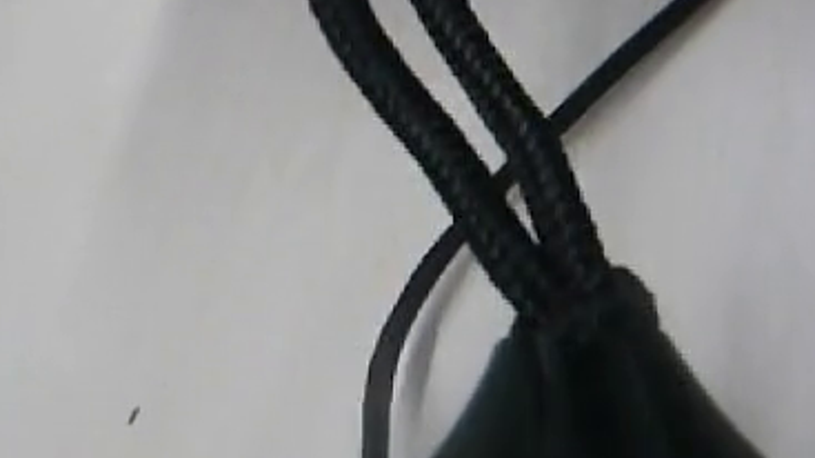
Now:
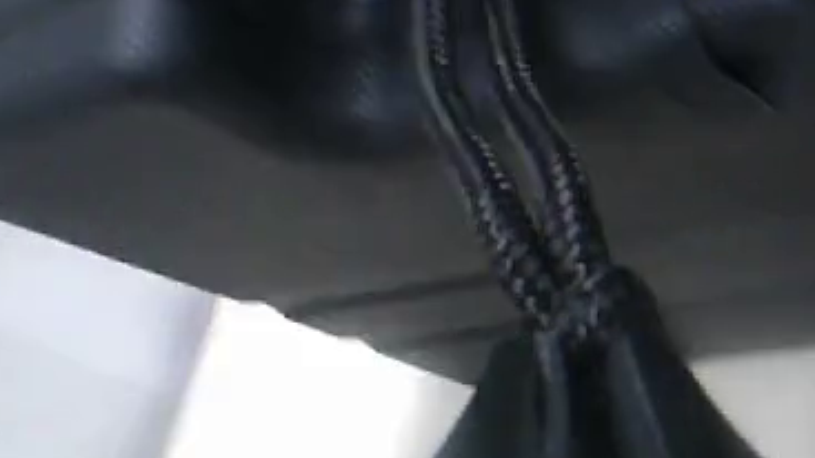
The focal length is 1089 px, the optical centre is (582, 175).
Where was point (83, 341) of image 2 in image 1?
out of view
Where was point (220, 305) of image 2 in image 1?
out of view
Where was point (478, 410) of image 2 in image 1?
on the gripper
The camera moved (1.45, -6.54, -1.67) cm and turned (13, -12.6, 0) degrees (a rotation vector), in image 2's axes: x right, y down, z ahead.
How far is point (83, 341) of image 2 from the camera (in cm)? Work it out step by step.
Same point in image 1: out of view, so can't triangulate
Depth by eye ≈ 40.4 cm
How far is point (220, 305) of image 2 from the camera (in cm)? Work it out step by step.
Same point in image 1: out of view, so can't triangulate
Depth by eye ≈ 45.0 cm
